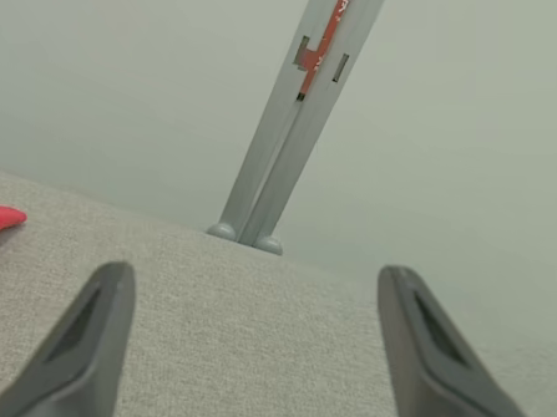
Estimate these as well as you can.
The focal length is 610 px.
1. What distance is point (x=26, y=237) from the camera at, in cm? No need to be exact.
I'd estimate 38 centimetres.
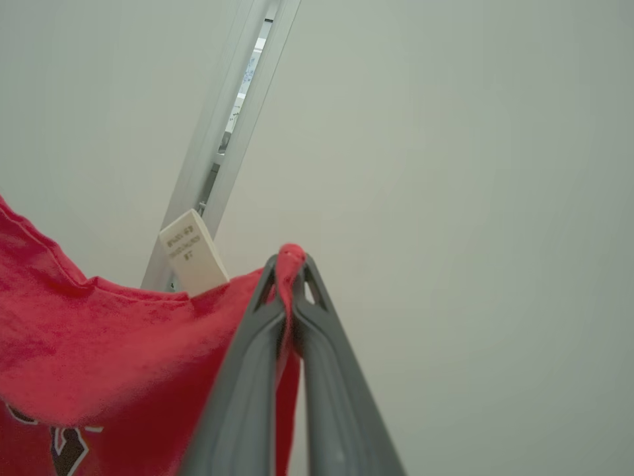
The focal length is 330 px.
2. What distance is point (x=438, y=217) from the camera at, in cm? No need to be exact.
I'd estimate 43 centimetres.
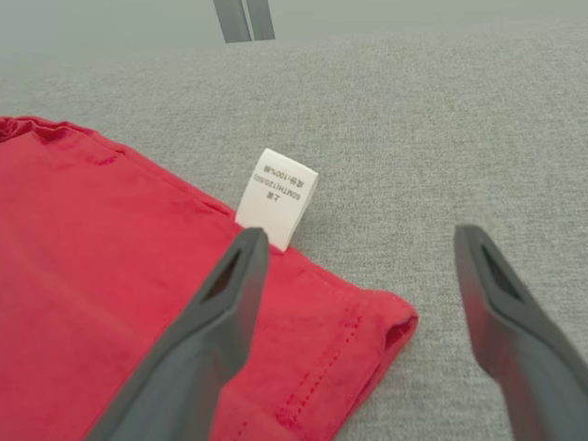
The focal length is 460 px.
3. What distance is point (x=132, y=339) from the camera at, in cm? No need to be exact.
I'd estimate 15 centimetres.
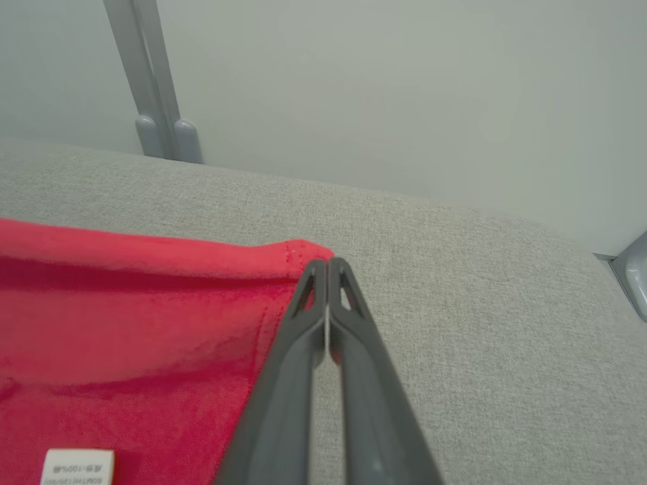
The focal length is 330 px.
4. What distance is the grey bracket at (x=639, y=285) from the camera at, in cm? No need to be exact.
I'd estimate 71 centimetres.
